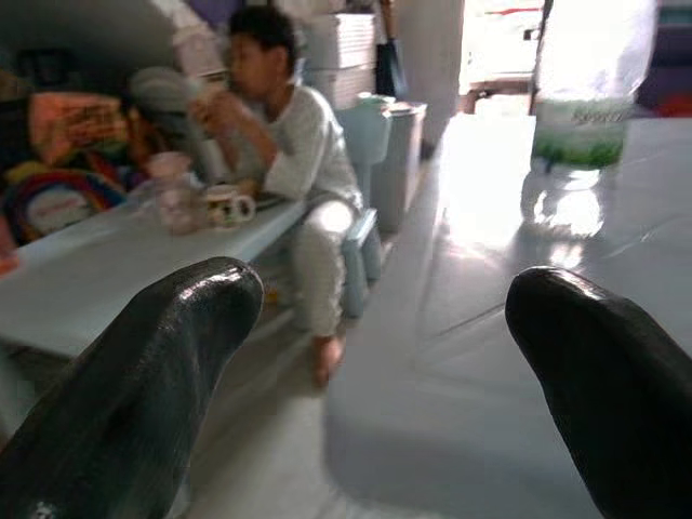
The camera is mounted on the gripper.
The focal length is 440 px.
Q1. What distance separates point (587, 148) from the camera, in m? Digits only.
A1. 0.299

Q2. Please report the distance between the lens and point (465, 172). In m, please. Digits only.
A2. 0.473

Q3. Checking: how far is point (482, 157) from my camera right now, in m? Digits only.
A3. 0.528

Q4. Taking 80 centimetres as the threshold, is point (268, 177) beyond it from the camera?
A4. Yes

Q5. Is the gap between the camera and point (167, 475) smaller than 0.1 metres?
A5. Yes

